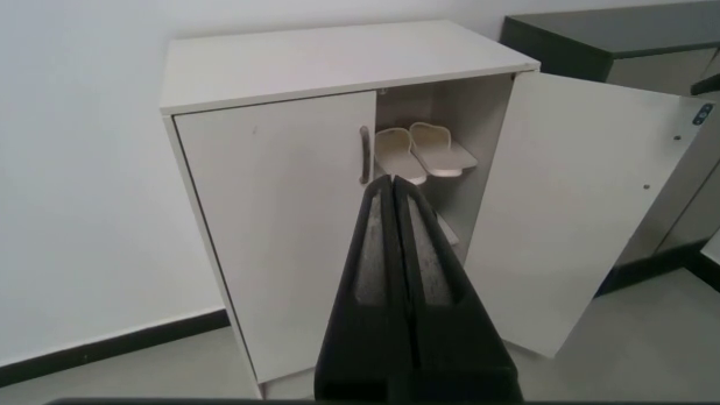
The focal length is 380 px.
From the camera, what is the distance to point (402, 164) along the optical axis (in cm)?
61.1

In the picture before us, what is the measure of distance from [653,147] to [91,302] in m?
1.00

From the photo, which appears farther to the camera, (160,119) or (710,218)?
(710,218)

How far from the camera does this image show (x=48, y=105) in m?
0.55

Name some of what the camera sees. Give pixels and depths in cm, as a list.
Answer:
- cabinet (327, 61): 47.0 cm

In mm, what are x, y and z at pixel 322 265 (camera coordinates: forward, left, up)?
(570, 57, -95)

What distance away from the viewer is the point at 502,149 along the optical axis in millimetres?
560

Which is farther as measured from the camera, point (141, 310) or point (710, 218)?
point (710, 218)

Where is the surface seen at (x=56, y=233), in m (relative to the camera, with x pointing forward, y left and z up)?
(0.663, 0.530, -0.054)

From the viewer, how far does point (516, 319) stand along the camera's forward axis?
74.4 centimetres

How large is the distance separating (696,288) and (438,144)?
1.00 m

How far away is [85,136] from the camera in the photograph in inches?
23.12

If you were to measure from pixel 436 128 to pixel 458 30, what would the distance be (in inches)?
6.15

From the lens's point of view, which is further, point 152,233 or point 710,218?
point 710,218

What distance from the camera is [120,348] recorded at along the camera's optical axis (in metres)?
0.86

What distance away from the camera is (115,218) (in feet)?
2.24

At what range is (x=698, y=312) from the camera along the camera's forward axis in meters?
1.03

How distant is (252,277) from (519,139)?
1.386ft
